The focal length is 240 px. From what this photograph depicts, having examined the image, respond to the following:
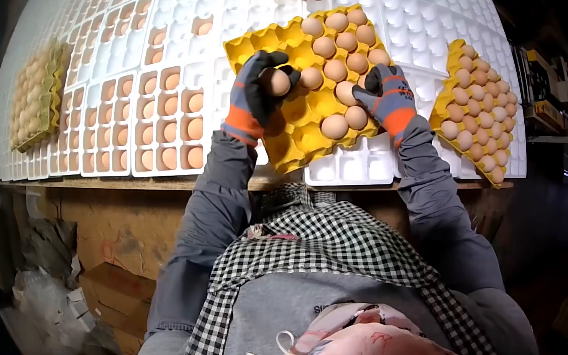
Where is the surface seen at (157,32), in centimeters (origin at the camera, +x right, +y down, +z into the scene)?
(-31.4, -35.7, 43.5)

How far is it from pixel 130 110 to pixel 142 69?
0.317 feet

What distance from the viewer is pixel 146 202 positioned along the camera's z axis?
1.259 metres

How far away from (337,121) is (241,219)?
0.228 metres

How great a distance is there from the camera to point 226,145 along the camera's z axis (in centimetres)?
29.2

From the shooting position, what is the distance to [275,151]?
16.78 inches

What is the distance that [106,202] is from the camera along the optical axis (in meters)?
1.251

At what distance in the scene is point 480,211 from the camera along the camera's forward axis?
1283 millimetres

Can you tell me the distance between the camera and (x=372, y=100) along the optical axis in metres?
0.337

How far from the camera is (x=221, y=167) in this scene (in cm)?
29.5

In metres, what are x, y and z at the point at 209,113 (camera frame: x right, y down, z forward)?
(-0.145, -0.125, 0.430)

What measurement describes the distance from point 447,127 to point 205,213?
47.4 cm

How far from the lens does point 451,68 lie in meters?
0.415

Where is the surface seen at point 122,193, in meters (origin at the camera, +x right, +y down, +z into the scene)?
(-1.031, 0.095, 1.243)

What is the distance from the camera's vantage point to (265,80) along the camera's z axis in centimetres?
31.5

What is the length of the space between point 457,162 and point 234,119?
19.57 inches

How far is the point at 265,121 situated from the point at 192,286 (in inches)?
9.35

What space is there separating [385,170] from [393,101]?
0.210m
